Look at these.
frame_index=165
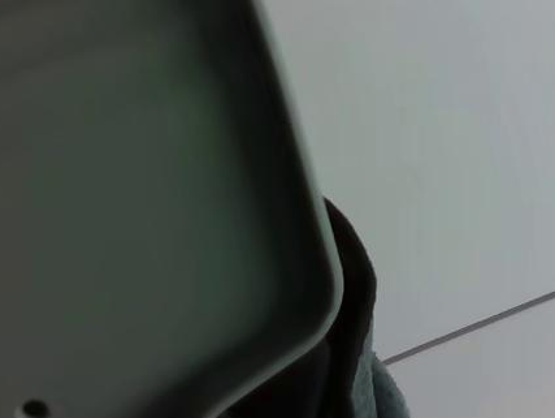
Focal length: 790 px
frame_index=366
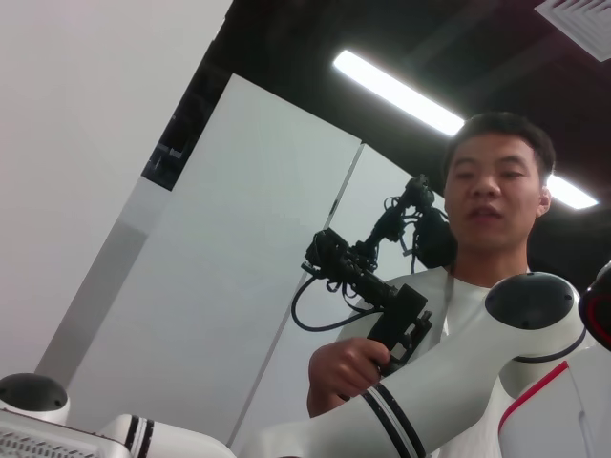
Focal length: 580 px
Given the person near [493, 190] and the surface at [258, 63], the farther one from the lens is the surface at [258, 63].
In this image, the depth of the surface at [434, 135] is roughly 4159 millimeters.
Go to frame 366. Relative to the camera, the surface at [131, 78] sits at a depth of 803 millimeters.
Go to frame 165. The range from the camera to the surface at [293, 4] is 435 millimeters.
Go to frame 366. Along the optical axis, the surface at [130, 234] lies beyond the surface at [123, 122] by 1832 millimeters.
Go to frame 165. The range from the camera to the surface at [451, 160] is 464 millimeters.
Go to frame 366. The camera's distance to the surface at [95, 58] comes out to 787 millimeters.
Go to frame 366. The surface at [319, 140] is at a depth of 1461 millimeters.
